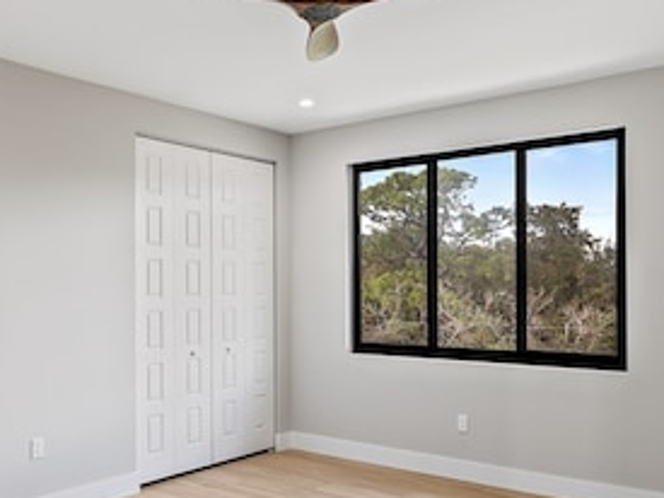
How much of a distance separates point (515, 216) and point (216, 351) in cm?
238

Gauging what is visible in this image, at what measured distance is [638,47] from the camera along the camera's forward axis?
411cm

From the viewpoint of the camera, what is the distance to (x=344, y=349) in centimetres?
572

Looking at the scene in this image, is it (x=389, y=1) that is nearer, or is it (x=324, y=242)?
(x=389, y=1)

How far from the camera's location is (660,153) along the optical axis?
448cm

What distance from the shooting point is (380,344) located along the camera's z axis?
5626 mm

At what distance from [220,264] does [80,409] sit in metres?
1.63

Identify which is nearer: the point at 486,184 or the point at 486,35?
the point at 486,35

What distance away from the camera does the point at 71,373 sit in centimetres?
422

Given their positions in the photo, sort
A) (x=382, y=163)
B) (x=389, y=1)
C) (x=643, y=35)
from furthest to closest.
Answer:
1. (x=382, y=163)
2. (x=643, y=35)
3. (x=389, y=1)

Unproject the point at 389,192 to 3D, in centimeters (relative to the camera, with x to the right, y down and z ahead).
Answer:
(43, -43, 566)

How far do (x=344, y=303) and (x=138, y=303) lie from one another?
172 centimetres

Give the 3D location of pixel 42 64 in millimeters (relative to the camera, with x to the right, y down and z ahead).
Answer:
(-1689, -1066, 4052)

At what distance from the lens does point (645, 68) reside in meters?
4.52

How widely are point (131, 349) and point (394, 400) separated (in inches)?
80.0

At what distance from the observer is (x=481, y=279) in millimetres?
5154

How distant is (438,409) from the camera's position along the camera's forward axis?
5.22 metres

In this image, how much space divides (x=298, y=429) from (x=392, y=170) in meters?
2.28

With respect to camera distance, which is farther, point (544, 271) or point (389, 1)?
point (544, 271)

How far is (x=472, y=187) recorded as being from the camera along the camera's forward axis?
527 cm

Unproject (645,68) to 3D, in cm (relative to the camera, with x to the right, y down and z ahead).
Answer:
(185, -106, 452)

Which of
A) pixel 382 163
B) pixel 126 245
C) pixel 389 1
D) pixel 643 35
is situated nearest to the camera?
pixel 389 1

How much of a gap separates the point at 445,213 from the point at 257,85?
1721 millimetres
